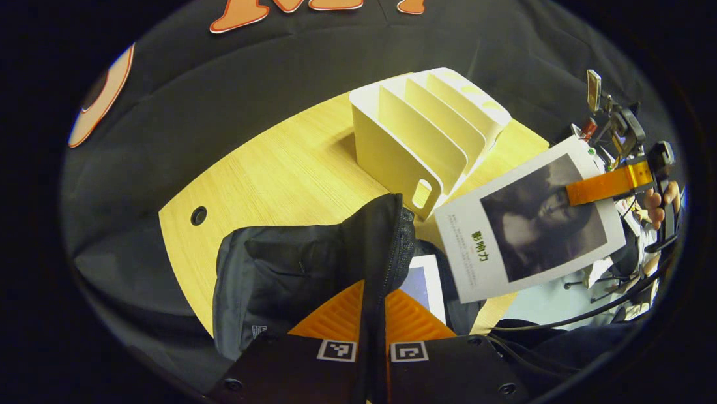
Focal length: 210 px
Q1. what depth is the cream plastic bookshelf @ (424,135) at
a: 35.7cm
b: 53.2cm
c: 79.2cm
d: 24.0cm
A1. a: 35.7cm

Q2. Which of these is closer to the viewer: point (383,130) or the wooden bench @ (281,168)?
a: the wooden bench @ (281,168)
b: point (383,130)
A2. b: point (383,130)

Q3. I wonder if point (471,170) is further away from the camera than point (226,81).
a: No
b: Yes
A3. b: Yes

